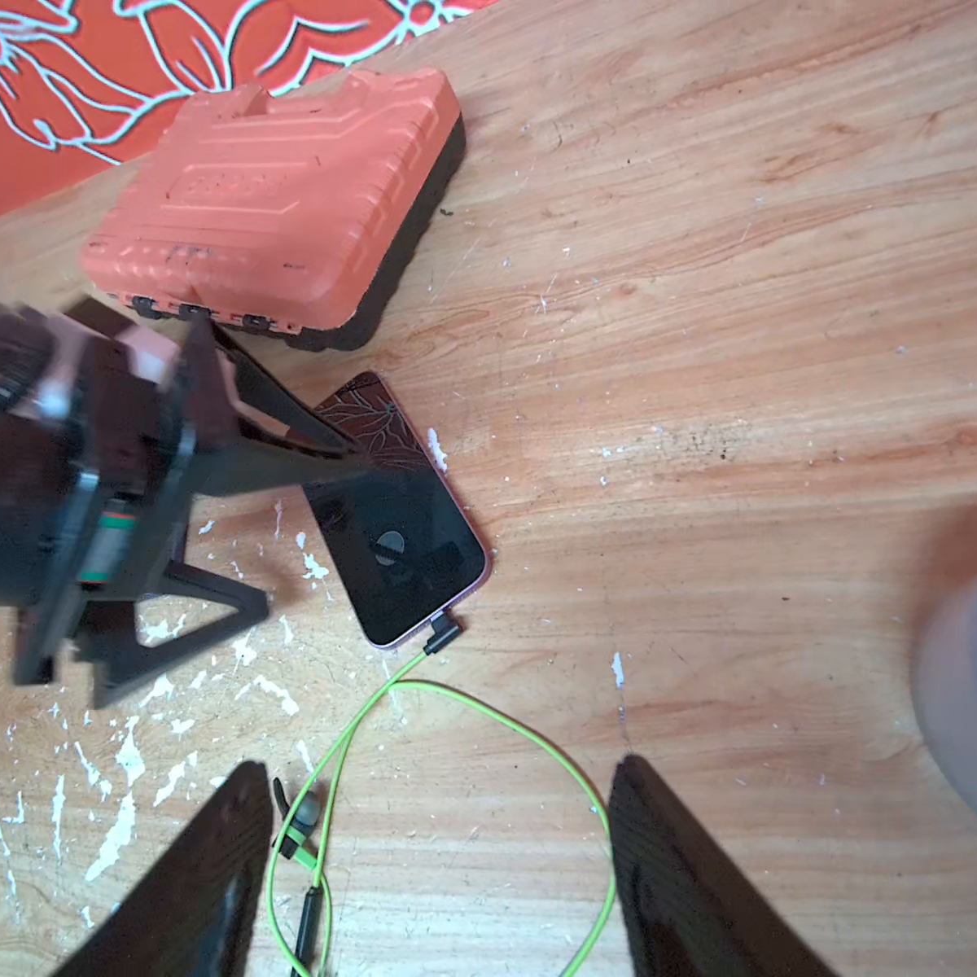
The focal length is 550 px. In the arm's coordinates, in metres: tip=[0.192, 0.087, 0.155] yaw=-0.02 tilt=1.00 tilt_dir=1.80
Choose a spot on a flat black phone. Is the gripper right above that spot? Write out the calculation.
Flat black phone: at (397, 541)
Going straight down, the gripper lands at: (579, 792)
Offset right in the image ~ -0.080 m
Offset up in the image ~ 0.106 m
Image right, in the arm's axes = (cos(yaw), sin(yaw)) = (cos(-0.02), sin(-0.02)) = (1.000, -0.020)
Image up, in the arm's axes = (-sin(yaw), cos(yaw)) = (0.020, 1.000)
Move = offset right * image right + offset up * image up = -0.080 * (1.000, -0.020) + 0.106 * (0.020, 1.000) = (-0.078, 0.108) m
Target = tip + move = (0.192, 0.087) + (-0.078, 0.108) = (0.114, 0.195) m
Length of the move = sqrt((-0.078)**2 + 0.108**2) = 0.133 m
Lined up (within 0.02 m)? 0.133 >= 0.02, so no
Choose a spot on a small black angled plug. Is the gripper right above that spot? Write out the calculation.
Small black angled plug: at (442, 632)
Going straight down, the gripper lands at: (579, 792)
Offset right in the image ~ -0.056 m
Offset up in the image ~ 0.062 m
Image right, in the arm's axes = (cos(yaw), sin(yaw)) = (cos(-0.02), sin(-0.02)) = (1.000, -0.020)
Image up, in the arm's axes = (-sin(yaw), cos(yaw)) = (0.020, 1.000)
Move = offset right * image right + offset up * image up = -0.056 * (1.000, -0.020) + 0.062 * (0.020, 1.000) = (-0.055, 0.063) m
Target = tip + move = (0.192, 0.087) + (-0.055, 0.063) = (0.137, 0.150) m
Length of the move = sqrt((-0.055)**2 + 0.063**2) = 0.084 m
Lined up (within 0.02 m)? 0.084 >= 0.02, so no
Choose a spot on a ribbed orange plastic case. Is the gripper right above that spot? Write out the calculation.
Ribbed orange plastic case: at (269, 203)
Going straight down, the gripper lands at: (579, 792)
Offset right in the image ~ -0.157 m
Offset up in the image ~ 0.317 m
Image right, in the arm's axes = (cos(yaw), sin(yaw)) = (cos(-0.02), sin(-0.02)) = (1.000, -0.020)
Image up, in the arm's axes = (-sin(yaw), cos(yaw)) = (0.020, 1.000)
Move = offset right * image right + offset up * image up = -0.157 * (1.000, -0.020) + 0.317 * (0.020, 1.000) = (-0.151, 0.320) m
Target = tip + move = (0.192, 0.087) + (-0.151, 0.320) = (0.041, 0.407) m
Length of the move = sqrt((-0.151)**2 + 0.320**2) = 0.354 m
Lined up (within 0.02 m)? 0.354 >= 0.02, so no
